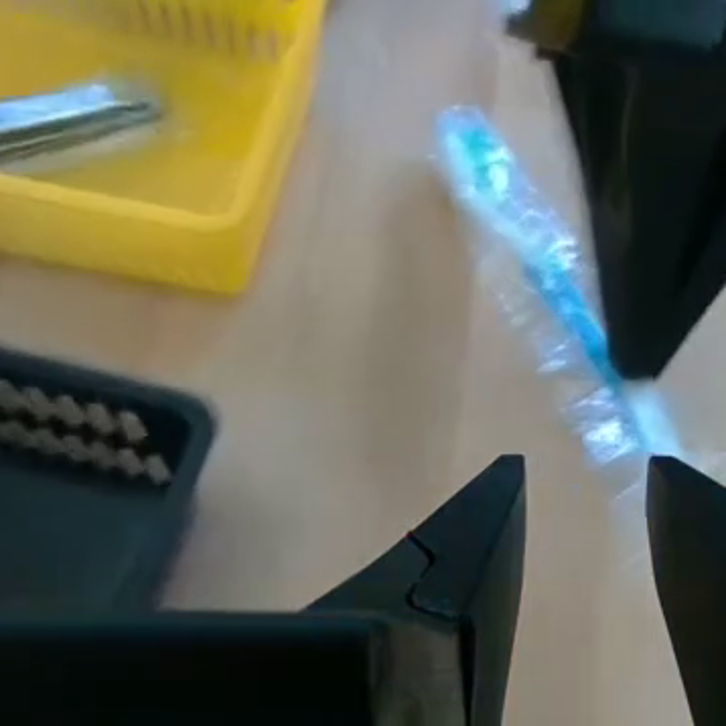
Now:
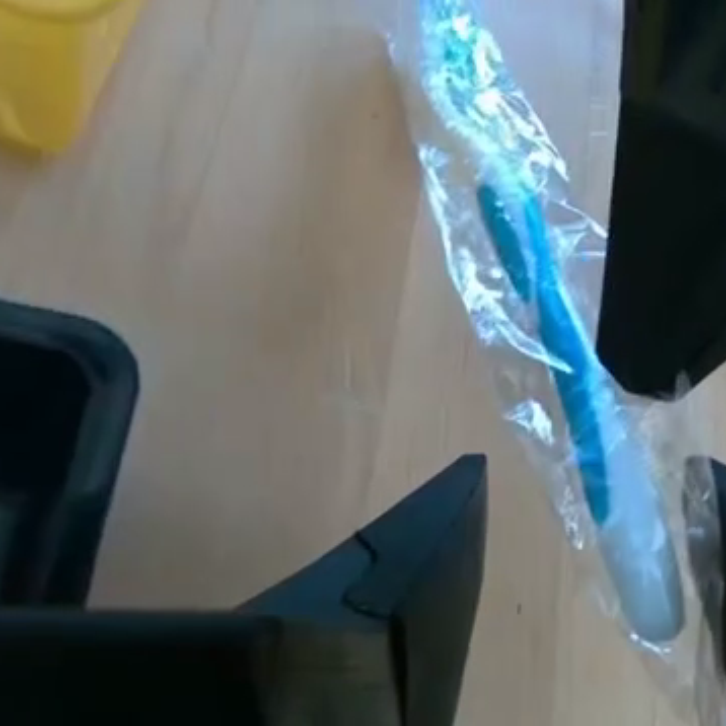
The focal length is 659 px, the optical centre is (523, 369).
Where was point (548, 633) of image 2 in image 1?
[593, 598]
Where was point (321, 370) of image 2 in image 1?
[409, 413]
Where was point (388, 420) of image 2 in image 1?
[458, 444]
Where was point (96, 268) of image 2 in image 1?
[263, 362]
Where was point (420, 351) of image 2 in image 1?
[480, 392]
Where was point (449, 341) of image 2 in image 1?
[501, 383]
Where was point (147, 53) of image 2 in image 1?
[284, 218]
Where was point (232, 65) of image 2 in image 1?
[337, 214]
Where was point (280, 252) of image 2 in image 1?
[376, 335]
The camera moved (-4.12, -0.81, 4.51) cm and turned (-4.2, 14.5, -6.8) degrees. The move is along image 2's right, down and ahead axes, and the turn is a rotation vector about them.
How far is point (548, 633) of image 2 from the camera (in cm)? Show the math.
Match in image 1: (593, 598)
Lens distortion: small
Corrected for the turn = (593, 598) rotated by (4.2, -14.5, 6.8) degrees = (401, 544)
Shift in x = 401 - 548 = -147 px
Pixels from centre = 401 - 523 = -122 px
Depth = (focal length * move right - pixels from centre * move ahead) / shift = (659 * (-4.12) - (-122) * 4.51) / (-147) = (-2715.08 - (-550.22)) / (-147) = -2164.86 / (-147) = 14.7 cm
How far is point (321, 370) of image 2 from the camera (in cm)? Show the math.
Match in image 1: (409, 413)
Lens distortion: small
Corrected for the turn = (409, 413) rotated by (4.2, -14.5, 6.8) degrees = (224, 341)
Shift in x = 224 - 321 = -97 px
Pixels from centre = 224 - 523 = -299 px
Depth = (focal length * move right - pixels from centre * move ahead) / shift = (659 * (-4.12) - (-299) * 4.51) / (-97) = (-2715.08 - (-1348.49)) / (-97) = -1366.59 / (-97) = 14.1 cm
